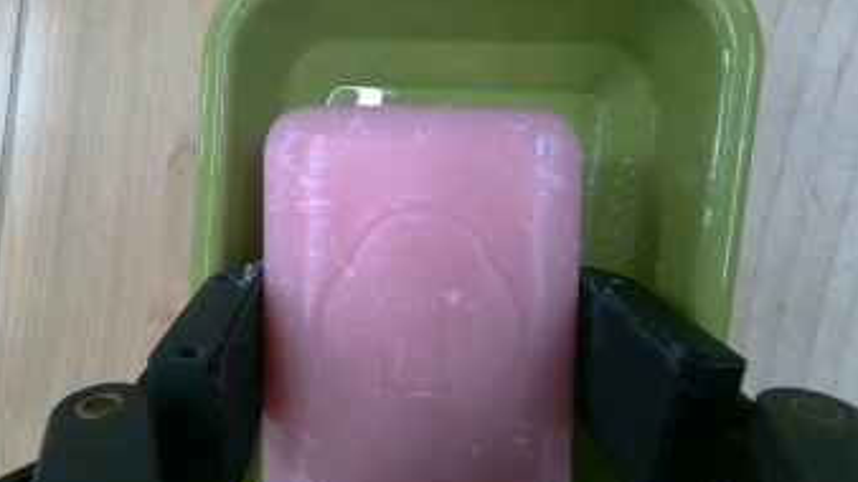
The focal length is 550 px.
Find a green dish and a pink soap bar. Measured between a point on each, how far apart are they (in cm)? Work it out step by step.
Green dish: pixel (638, 62), depth ≈ 9.8 cm
Pink soap bar: pixel (422, 199), depth ≈ 7.6 cm
Gap in the image plane ≈ 5.0 cm
Depth gap = 9.8 − 7.6 = 2.2 cm
Straight-line distance = √(gap in the image plane² + depth gap²) = √(5.0² + 2.2²) = 5.5 cm
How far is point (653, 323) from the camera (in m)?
0.071
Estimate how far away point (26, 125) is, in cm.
14.3
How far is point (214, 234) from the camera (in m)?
0.099
